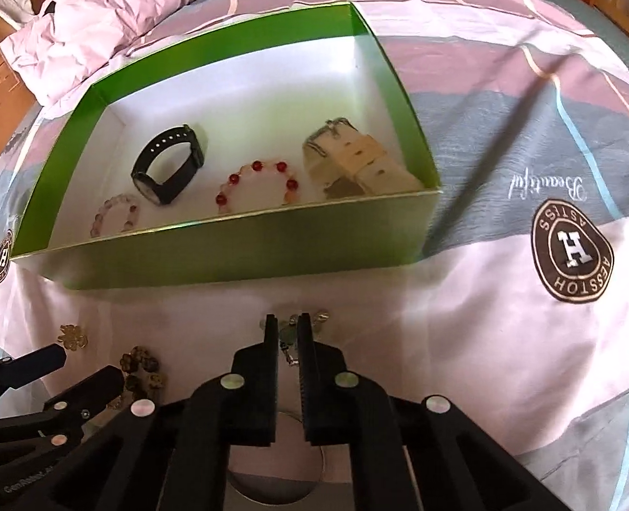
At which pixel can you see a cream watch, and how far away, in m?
[356, 160], 0.125 m

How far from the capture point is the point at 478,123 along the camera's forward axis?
0.199 metres

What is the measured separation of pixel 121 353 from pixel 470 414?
0.731 ft

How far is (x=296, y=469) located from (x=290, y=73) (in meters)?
0.311

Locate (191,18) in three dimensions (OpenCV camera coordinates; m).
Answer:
(-0.232, -0.470, 0.405)

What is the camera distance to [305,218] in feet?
0.368

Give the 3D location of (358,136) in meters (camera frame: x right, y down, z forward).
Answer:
(0.021, -0.055, 0.130)

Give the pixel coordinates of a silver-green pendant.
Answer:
[294, 334]

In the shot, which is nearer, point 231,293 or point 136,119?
point 231,293

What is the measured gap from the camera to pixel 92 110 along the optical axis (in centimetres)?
21.5

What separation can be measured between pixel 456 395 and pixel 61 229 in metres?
0.315

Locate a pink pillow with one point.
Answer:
(112,7)

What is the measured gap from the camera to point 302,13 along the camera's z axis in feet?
0.612

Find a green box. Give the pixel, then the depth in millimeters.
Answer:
(245, 252), 137 millimeters

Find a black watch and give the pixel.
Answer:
[169, 166]

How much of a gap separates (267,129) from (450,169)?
14.5cm

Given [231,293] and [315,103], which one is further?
[315,103]

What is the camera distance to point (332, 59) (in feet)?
0.759

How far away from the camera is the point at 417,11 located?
0.971 feet

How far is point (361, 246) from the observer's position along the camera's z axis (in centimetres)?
13.8

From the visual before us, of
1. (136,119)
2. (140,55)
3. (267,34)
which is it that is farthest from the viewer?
(140,55)

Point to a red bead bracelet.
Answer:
[257, 180]

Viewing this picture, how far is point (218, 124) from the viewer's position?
0.236 m
